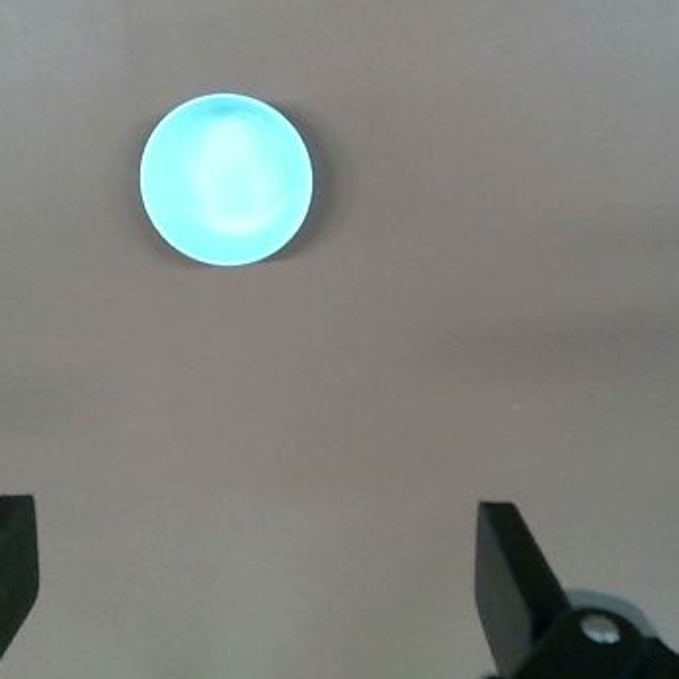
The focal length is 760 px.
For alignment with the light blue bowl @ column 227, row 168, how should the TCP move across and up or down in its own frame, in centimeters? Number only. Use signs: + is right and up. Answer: -4.9, 6.7
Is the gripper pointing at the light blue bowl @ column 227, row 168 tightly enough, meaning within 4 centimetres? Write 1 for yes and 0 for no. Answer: 0
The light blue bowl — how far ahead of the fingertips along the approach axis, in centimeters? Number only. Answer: 41.1
